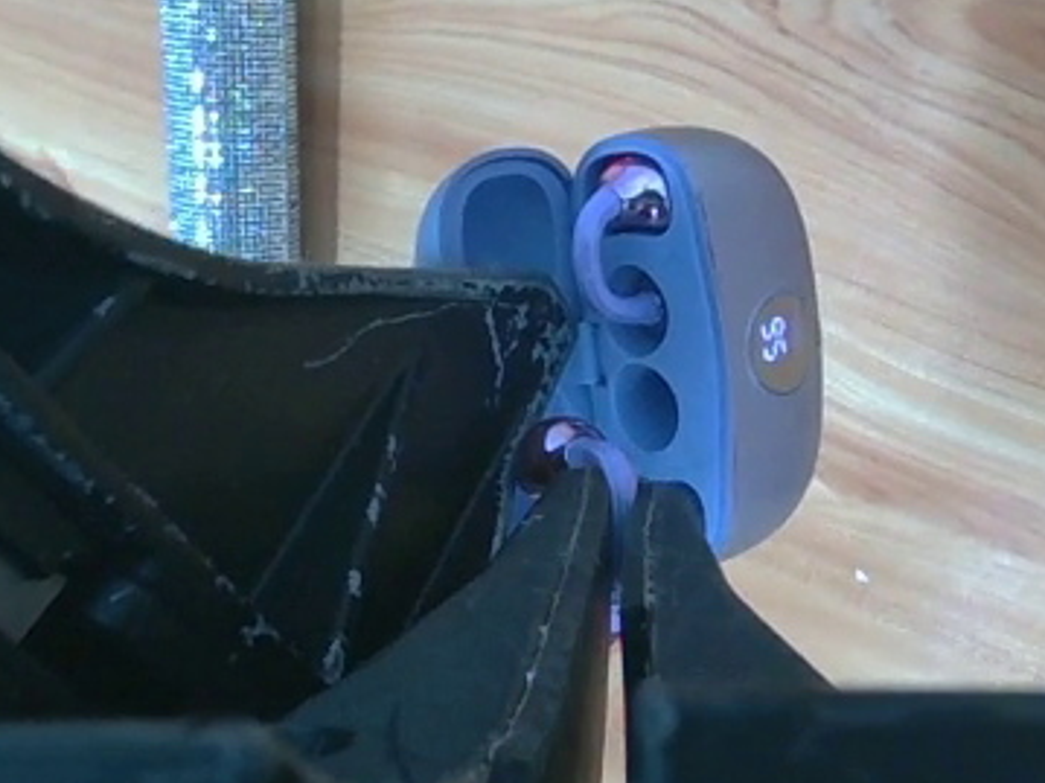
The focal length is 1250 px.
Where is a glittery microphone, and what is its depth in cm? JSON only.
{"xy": [216, 77], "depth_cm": 36.4}
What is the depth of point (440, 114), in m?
0.37
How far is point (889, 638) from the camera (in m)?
0.32
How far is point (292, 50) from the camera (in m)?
0.38
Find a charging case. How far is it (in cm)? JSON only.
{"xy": [697, 391], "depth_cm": 17.3}
